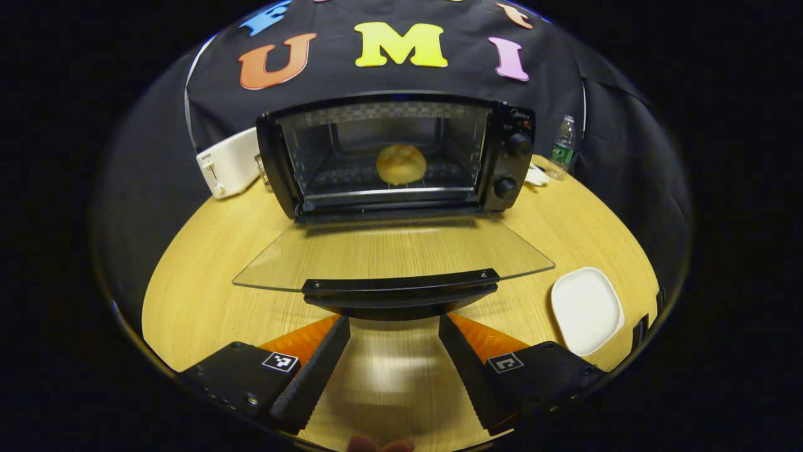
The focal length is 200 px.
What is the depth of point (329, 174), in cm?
28.3
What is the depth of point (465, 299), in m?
0.117
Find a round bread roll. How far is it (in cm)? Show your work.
Pixel: (401, 164)
Edge pixels: (376, 171), (424, 157)
Apparent span = √((424 − 376)² + (171 − 157)²) = 50 px
Physical span ≈ 6.6 cm
Distance = focal length × physical span ÷ apparent span = 200 × 6.6 ÷ 50 = 26.4 cm
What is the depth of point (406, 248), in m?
0.233
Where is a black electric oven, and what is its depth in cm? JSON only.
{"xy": [502, 157], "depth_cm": 20.0}
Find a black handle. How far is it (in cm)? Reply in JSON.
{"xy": [400, 290], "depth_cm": 10.9}
